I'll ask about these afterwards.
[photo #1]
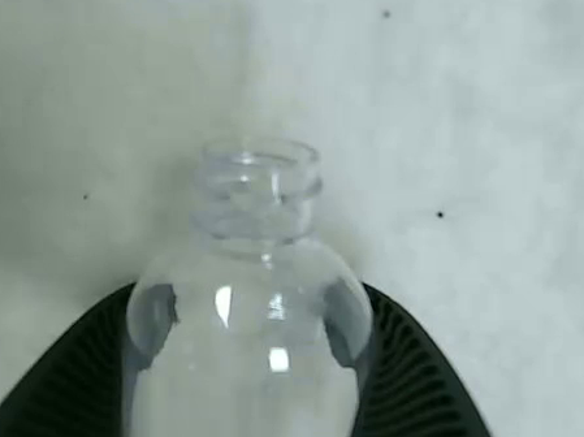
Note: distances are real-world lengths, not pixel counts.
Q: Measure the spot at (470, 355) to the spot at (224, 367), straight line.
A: 55 millimeters
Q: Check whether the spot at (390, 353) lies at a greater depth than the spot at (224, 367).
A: no
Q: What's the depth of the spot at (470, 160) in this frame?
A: 116 millimeters
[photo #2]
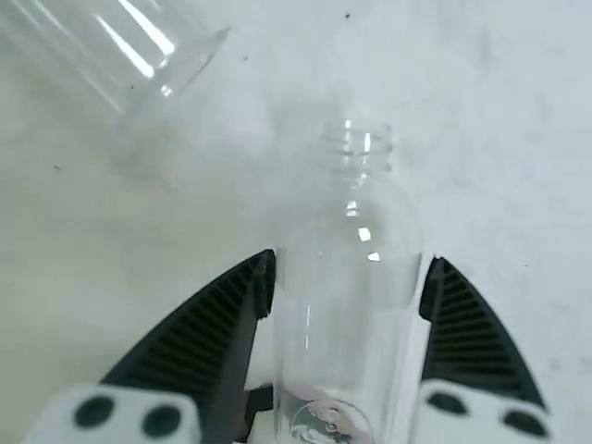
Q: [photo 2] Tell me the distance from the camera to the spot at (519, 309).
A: 164 millimeters
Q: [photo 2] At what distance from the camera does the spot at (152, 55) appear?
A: 129 millimeters
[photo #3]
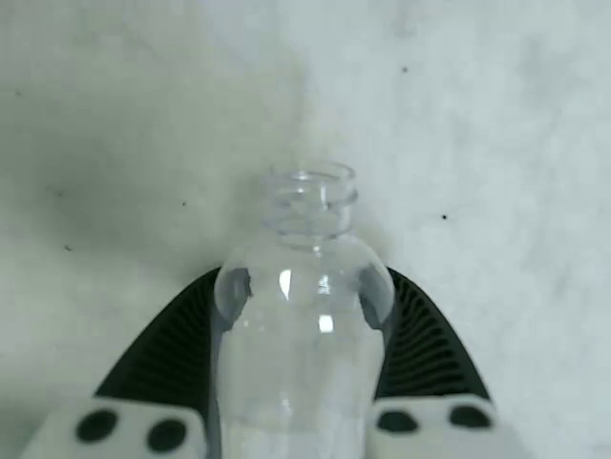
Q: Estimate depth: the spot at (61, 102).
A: 110 millimeters
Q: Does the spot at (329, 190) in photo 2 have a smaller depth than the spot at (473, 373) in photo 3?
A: no
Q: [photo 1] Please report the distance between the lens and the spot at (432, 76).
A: 110 millimeters
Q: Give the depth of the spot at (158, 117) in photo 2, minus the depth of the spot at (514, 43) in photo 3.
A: 36 millimeters
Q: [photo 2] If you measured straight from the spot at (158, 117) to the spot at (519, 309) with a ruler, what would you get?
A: 151 millimeters
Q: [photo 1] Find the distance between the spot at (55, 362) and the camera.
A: 98 millimeters
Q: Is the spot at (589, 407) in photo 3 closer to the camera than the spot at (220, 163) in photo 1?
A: no
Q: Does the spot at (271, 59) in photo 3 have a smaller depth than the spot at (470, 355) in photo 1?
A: yes
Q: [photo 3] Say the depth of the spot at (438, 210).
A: 119 millimeters
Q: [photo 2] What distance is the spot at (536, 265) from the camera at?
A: 155 millimeters
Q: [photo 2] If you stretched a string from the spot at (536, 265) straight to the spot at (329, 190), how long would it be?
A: 83 millimeters
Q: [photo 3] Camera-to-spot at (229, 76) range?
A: 107 millimeters
